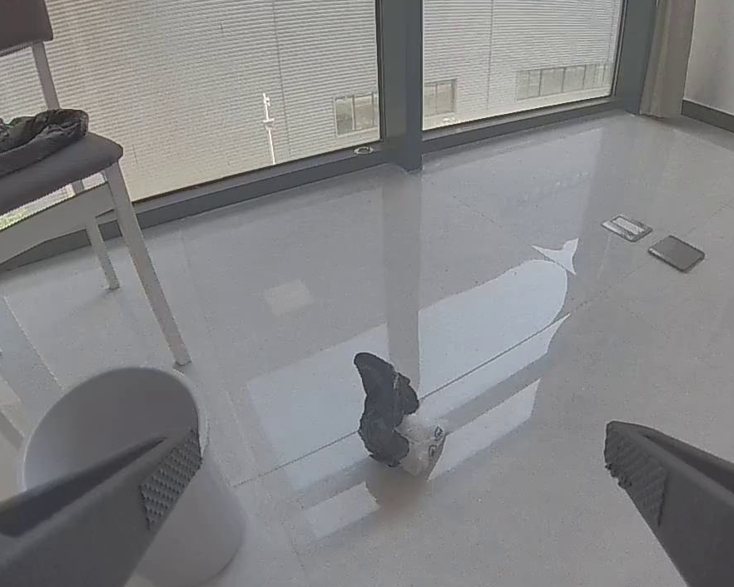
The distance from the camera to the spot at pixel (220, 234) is 1197 mm.
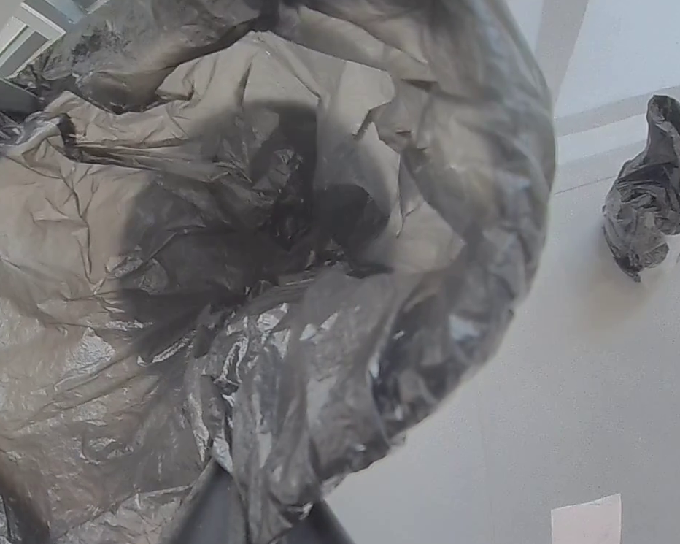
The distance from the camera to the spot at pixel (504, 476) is 376 mm.
